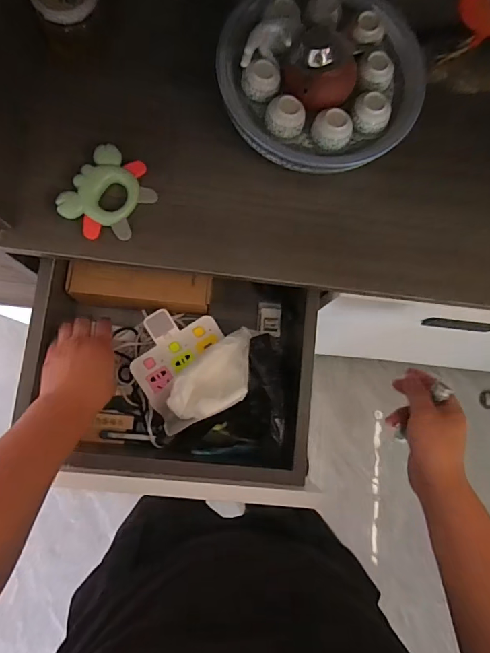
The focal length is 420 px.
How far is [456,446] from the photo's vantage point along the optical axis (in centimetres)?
44.6

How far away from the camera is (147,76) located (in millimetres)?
495

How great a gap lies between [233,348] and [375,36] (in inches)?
16.72

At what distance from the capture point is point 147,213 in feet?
1.663

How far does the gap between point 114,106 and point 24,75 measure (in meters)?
0.100

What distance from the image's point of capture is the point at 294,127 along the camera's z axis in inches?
18.65

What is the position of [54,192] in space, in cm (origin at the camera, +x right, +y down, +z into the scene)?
(-22.1, -15.5, 48.7)

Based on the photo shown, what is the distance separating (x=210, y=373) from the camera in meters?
0.566

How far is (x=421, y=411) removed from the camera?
18.78 inches

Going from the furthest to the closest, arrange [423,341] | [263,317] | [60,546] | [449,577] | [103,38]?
[423,341] → [60,546] → [263,317] → [103,38] → [449,577]

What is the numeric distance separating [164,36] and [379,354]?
1.286 m

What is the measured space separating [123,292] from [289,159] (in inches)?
11.23

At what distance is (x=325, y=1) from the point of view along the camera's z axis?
0.507 meters

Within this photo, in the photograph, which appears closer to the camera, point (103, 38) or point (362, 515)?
point (103, 38)

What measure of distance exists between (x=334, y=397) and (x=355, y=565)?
2.821 feet

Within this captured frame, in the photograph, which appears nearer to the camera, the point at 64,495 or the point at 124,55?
the point at 124,55

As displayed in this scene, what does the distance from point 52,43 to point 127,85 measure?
8.9 centimetres

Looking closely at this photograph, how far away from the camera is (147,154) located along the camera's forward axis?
0.505 meters

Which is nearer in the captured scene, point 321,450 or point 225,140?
point 225,140

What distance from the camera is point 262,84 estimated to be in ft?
1.571

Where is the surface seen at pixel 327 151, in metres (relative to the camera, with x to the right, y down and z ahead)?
(0.096, -0.204, 0.489)

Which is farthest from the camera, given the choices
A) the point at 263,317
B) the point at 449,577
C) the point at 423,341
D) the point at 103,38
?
the point at 423,341

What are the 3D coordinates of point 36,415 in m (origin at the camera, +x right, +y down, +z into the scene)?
(-0.208, 0.088, 0.418)
